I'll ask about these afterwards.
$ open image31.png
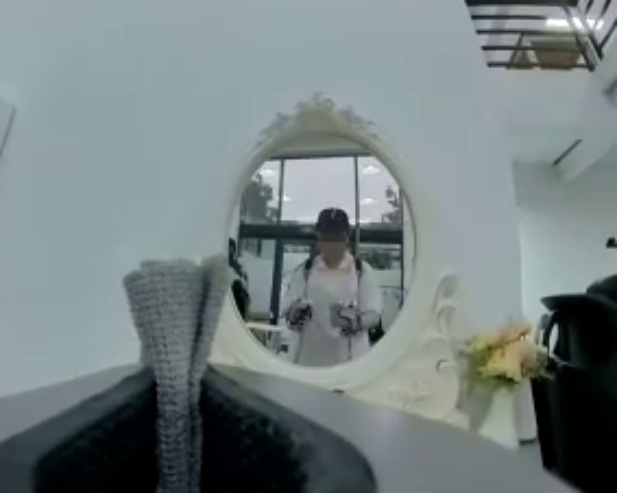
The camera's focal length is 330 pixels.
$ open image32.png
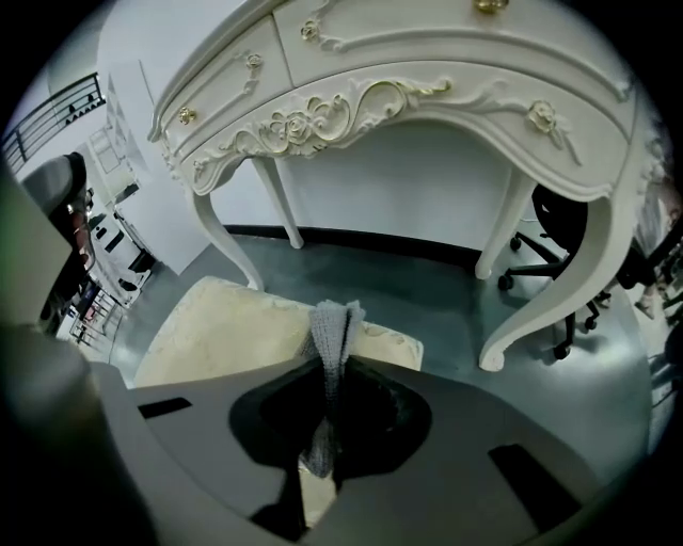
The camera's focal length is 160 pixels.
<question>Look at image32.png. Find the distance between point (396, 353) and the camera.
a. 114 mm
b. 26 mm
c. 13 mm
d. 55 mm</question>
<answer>a.</answer>
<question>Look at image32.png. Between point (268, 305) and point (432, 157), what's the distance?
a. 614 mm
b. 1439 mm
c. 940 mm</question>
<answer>a.</answer>
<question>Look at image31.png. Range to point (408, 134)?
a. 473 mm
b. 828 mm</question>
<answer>b.</answer>
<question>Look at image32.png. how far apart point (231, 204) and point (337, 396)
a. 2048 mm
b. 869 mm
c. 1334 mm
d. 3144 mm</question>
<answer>c.</answer>
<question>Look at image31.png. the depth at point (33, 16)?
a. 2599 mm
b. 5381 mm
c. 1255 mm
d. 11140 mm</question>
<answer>c.</answer>
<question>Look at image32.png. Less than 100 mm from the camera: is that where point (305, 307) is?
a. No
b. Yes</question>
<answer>a.</answer>
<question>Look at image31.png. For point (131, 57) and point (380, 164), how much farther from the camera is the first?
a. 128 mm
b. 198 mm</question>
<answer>b.</answer>
